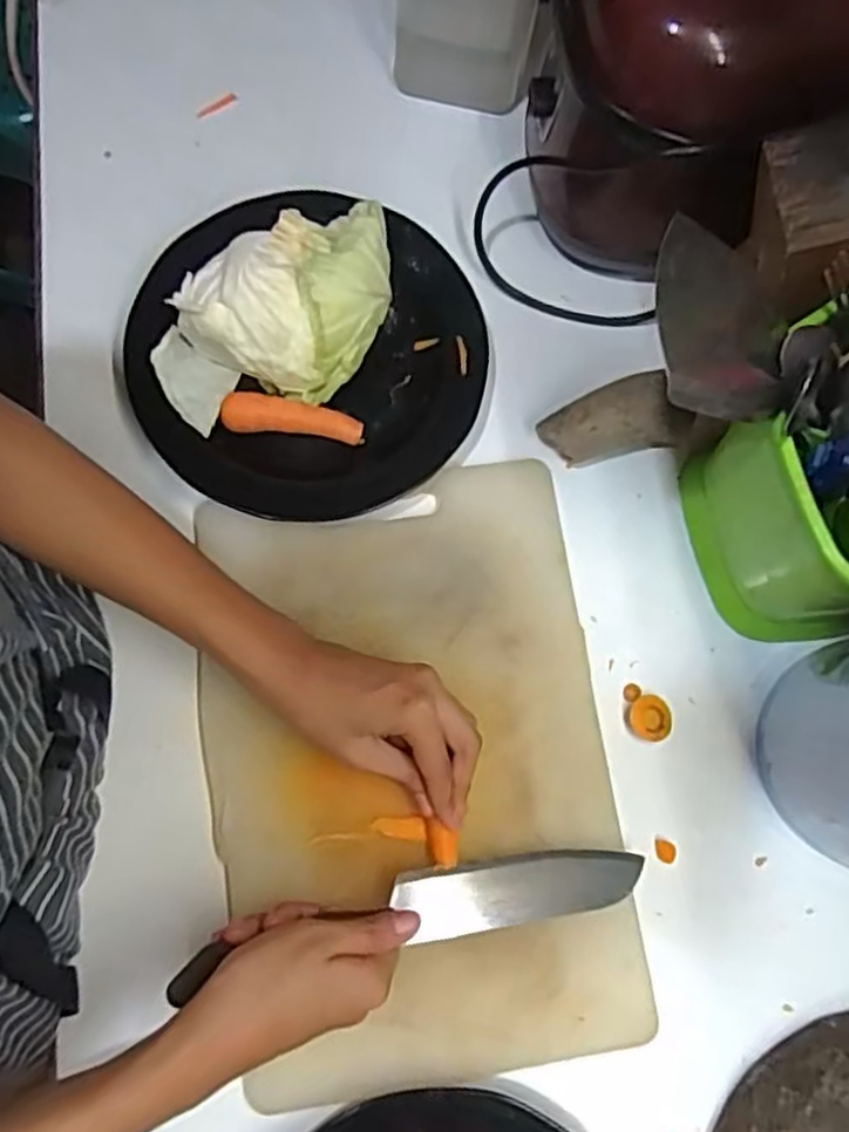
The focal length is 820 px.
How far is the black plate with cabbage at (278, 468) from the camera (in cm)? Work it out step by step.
Opposite edges: (123, 355), (490, 355)
Actual size across the line of sight ≈ 23.1 cm
Apparent size = 490 − 123 = 367 px
Depth = focal length × actual size ÷ apparent size = 820 × 23.1 ÷ 367 = 51.6 cm
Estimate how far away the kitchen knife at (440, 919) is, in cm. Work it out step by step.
Opposite edges: (183, 966), (643, 859)
Actual size across the line of sight ≈ 25.5 cm
Apparent size = √((643 − 183)² + (966 − 859)²) = 472 px
Depth = focal length × actual size ÷ apparent size = 820 × 25.5 ÷ 472 = 44.3 cm
